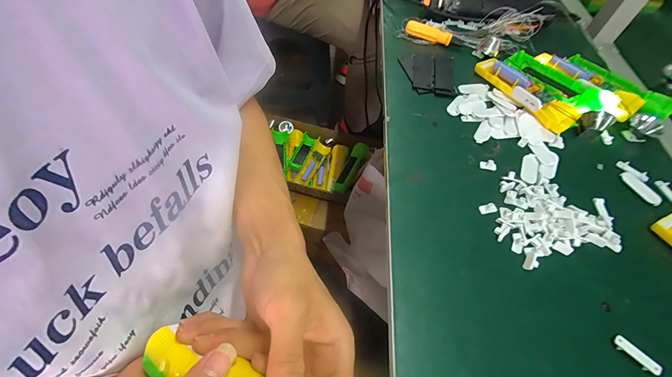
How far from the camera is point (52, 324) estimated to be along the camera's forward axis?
172 millimetres

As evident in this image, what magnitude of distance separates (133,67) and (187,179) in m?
0.084

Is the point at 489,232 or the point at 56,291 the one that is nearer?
the point at 56,291

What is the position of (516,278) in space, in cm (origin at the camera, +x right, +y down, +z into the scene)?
(18.7, 9.3, 31.7)

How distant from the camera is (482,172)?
1.288ft

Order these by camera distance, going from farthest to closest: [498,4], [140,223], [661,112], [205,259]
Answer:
[498,4], [661,112], [205,259], [140,223]

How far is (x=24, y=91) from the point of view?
0.136m

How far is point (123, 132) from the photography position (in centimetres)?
17.8

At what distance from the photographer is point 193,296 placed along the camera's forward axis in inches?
10.40

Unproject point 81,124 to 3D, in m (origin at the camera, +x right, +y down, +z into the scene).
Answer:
(-0.133, -0.033, 0.159)

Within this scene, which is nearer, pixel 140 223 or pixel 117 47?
pixel 117 47

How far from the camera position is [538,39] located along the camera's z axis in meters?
0.625

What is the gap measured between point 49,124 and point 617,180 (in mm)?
570

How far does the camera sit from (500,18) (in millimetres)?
566

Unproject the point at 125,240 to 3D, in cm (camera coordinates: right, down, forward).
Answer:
(-13.7, 3.4, 19.8)

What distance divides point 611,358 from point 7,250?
44.4 cm

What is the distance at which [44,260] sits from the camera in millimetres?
159

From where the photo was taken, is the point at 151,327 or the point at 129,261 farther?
the point at 151,327

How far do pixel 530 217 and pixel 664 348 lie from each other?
154 mm

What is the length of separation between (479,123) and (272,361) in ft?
1.339

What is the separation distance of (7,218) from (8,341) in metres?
0.067

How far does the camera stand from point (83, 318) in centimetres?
18.7

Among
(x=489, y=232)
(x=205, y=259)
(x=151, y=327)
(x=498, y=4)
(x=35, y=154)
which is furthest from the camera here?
(x=498, y=4)
